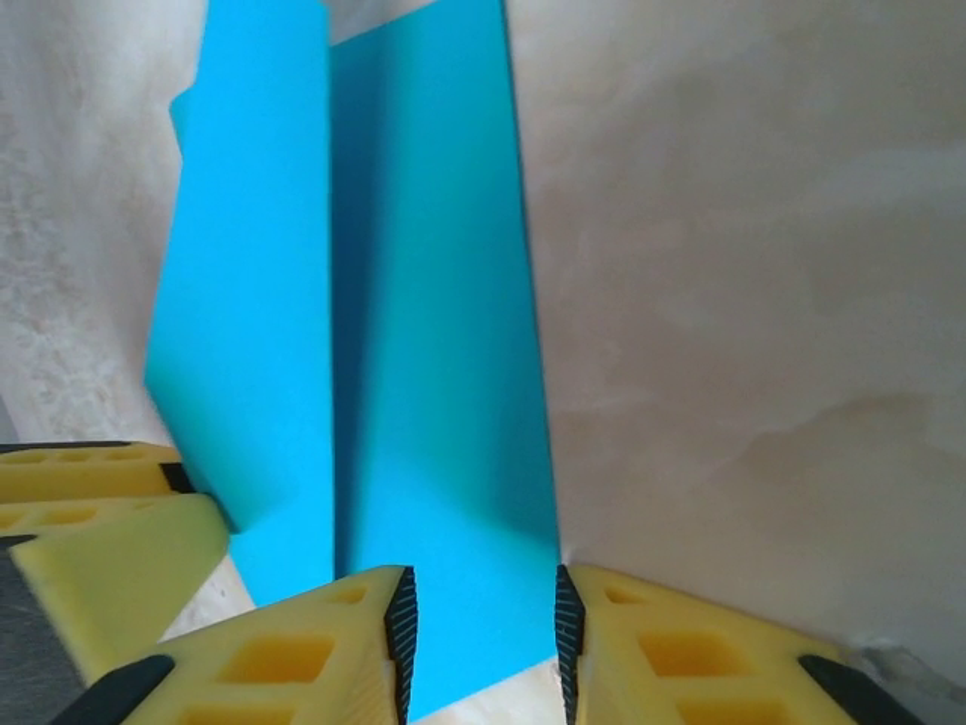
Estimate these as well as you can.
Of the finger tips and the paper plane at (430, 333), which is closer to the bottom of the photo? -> The finger tips.
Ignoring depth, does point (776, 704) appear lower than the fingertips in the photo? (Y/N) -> Y.
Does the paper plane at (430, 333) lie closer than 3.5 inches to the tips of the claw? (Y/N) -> Y.
